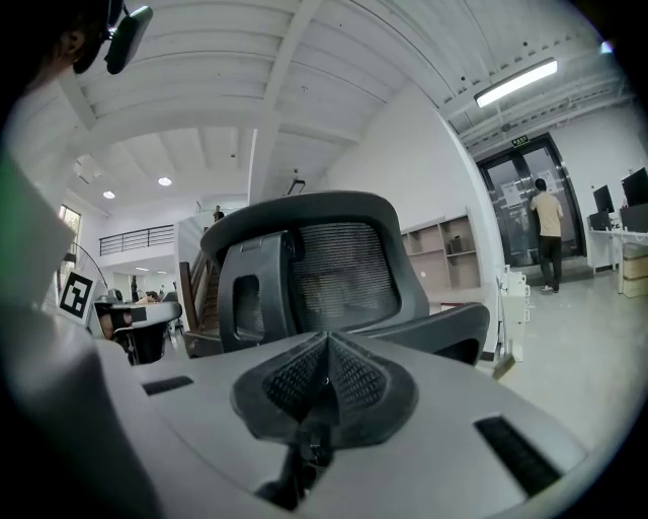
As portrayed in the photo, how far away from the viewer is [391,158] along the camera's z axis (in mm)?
1497

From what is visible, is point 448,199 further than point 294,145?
No

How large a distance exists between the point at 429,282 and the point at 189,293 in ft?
11.450

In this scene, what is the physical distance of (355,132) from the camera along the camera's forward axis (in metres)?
1.710

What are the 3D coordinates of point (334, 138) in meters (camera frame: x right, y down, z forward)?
(0.093, -1.737, 1.912)

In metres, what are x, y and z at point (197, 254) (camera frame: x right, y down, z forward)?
(-3.220, -0.048, 3.107)

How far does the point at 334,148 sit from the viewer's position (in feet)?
6.989

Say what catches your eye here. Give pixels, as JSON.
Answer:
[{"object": "backrest", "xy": [325, 265]}]

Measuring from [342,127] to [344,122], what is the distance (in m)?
0.094

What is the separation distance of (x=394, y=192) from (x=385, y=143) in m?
0.622

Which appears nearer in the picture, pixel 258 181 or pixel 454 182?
pixel 454 182

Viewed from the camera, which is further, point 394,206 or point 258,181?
point 258,181

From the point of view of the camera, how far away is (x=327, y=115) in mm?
1463

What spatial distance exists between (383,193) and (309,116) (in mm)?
1264

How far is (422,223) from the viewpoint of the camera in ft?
4.377

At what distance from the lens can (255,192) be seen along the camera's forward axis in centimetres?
251.0

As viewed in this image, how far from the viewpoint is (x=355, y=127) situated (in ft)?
5.566

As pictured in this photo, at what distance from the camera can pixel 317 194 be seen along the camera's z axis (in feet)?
0.435
